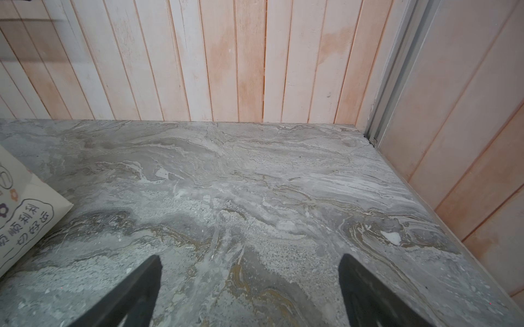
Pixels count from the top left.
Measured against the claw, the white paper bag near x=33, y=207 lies left.
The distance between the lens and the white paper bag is 21.6 centimetres.
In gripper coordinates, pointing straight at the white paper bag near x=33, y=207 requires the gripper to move down.
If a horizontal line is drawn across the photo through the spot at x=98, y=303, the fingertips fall above it.
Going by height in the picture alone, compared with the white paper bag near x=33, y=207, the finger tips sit lower.
